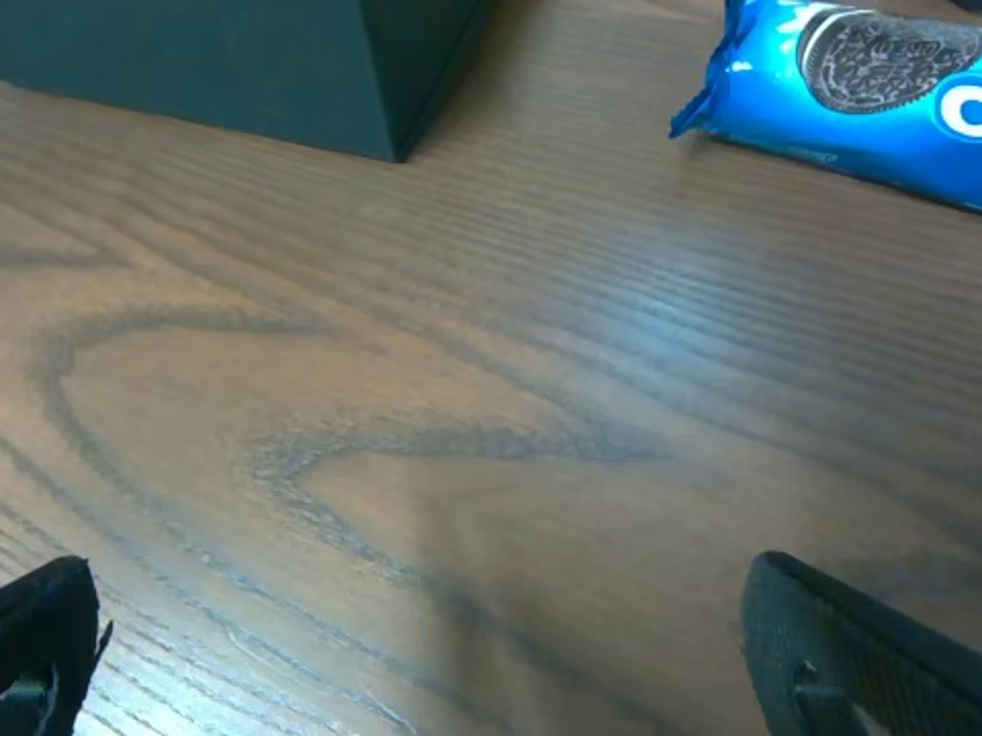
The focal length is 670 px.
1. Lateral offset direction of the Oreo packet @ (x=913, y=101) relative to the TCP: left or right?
Right.
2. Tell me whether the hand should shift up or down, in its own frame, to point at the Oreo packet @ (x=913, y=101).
Up.
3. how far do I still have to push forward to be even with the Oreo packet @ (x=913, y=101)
129 millimeters.
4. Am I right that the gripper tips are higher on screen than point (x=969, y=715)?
Yes.
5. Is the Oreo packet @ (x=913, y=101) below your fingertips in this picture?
No.
